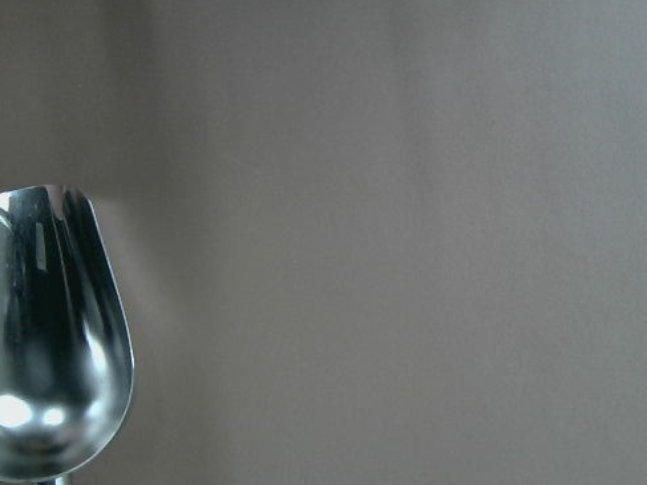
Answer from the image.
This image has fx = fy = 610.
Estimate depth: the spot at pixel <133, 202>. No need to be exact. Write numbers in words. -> thirteen inches
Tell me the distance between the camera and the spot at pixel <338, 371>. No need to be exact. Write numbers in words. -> thirteen inches
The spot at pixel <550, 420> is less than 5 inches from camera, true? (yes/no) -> no
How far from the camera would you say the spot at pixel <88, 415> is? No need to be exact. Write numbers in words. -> twelve inches
